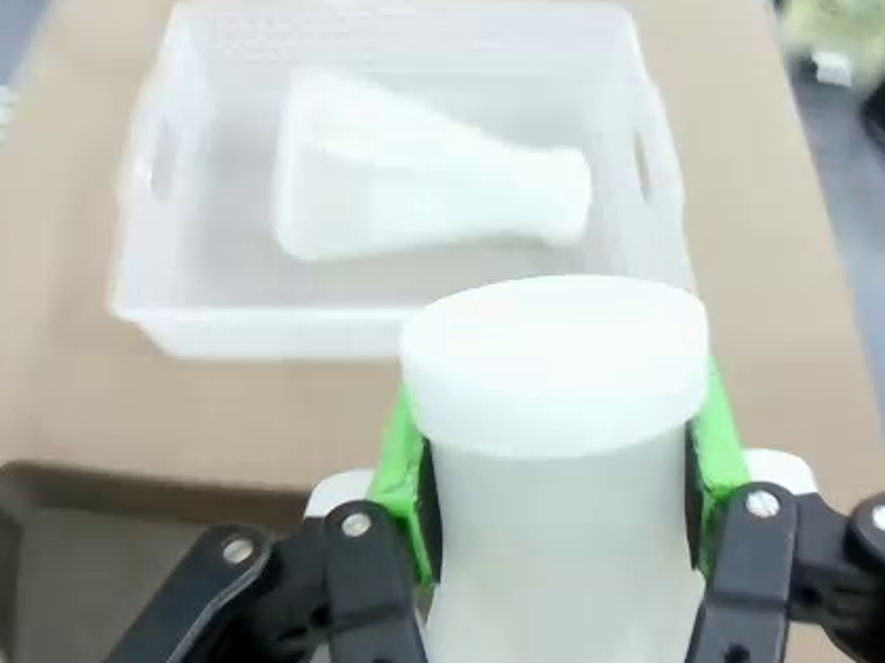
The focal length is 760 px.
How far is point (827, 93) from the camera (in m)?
1.838
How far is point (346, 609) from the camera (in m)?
0.087
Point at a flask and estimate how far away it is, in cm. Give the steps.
Location: (401, 179)
Endpoints: (277, 165), (588, 165)
Size in pixels = 588 - 277 = 311 px
Physical size ≈ 17.0 cm
Depth = focal length × physical size / size in pixels = 760 × 17.0 / 311 = 41.5 cm
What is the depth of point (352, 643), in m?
0.082
